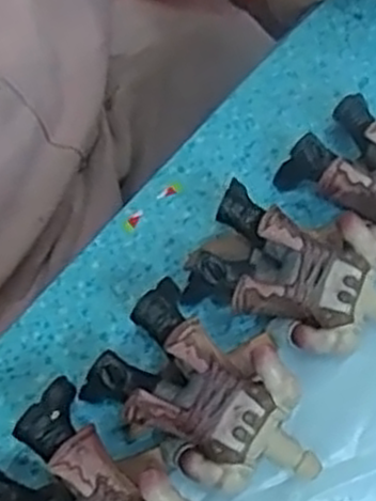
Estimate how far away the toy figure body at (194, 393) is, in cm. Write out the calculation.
Opposite edges: (81, 391), (320, 468)
Real size ≈ 6.4 cm
Size in pixels = √((320 − 81)² + (468 − 391)²) = 251 px
Focal length ≈ 800 px
Depth = focal length × real size ÷ size in pixels = 800 × 6.4 ÷ 251 = 20.4 cm
